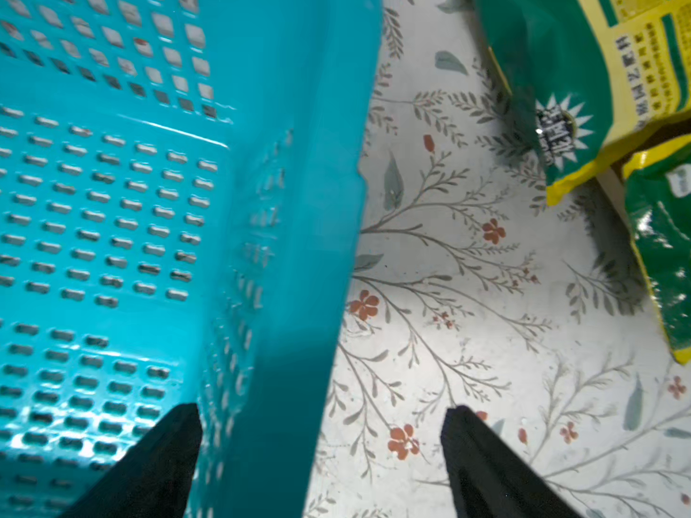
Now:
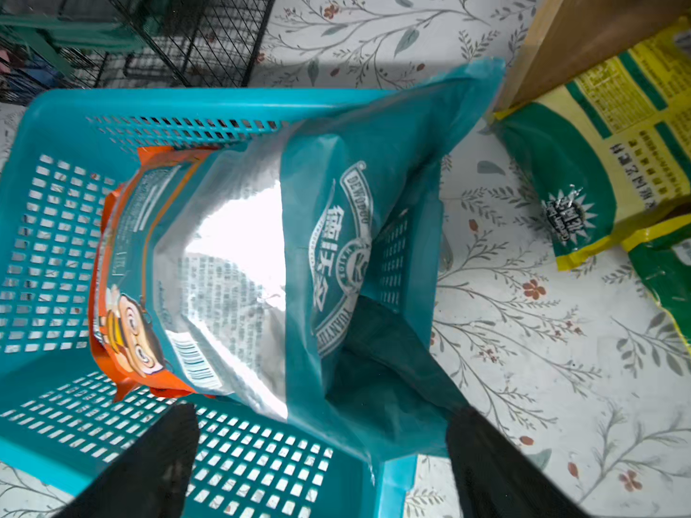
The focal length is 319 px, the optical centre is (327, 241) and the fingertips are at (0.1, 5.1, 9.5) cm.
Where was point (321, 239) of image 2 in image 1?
out of view
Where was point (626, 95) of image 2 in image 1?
out of view
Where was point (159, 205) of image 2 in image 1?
out of view
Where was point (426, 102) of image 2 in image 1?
out of view
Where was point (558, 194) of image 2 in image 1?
[549, 101]
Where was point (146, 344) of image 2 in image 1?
out of view
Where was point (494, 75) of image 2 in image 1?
out of view
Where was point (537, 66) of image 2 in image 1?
out of view
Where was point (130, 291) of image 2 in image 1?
out of view
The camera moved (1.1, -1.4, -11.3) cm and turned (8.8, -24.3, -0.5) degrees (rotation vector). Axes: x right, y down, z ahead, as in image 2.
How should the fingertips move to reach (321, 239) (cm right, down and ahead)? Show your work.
In image 1: out of view, so can't triangulate
Depth by eye ~ 12.7 cm
Right of the camera = (x - centre x) * depth / focal length = (321 - 327) * 12.7 / 319 = -0.2 cm
Down from the camera = (y - centre y) * depth / focal length = (239 - 241) * 12.7 / 319 = -0.1 cm
From the fingertips = (right, down, depth) - fingertips = (-0.2, -0.1, 12.7) - (0.1, 5.1, 9.5) = (-0.3, -5.2, 3.2) cm
If I closed now, would that point be between the fingertips? no
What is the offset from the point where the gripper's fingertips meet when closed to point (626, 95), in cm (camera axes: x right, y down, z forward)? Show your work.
In image 1: out of view, so can't triangulate
Depth by eye ~ 21.0 cm
Right of the camera ~ 19.7 cm
Down from the camera ~ -9.0 cm
From the fingertips = (right, down, depth) - fingertips = (19.7, -9.0, 21.0) - (0.1, 5.1, 9.5) = (19.6, -14.1, 11.5) cm
If I closed now, would that point be between the fingertips? no
